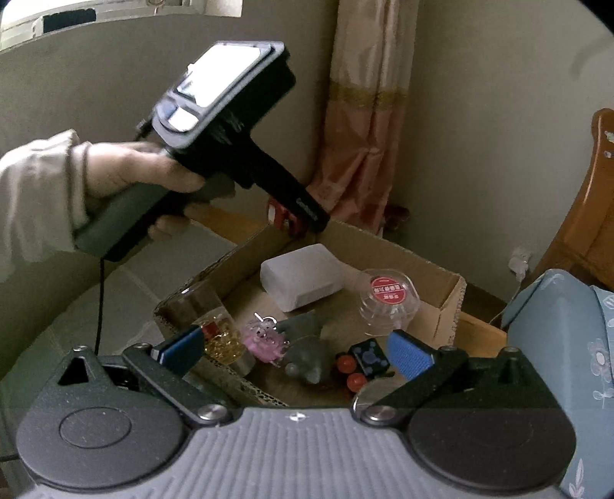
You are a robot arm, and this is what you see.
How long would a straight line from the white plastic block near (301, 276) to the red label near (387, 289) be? 10.0 centimeters
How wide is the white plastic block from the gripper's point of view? 9.2 centimeters
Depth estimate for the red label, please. 31.8 centimeters
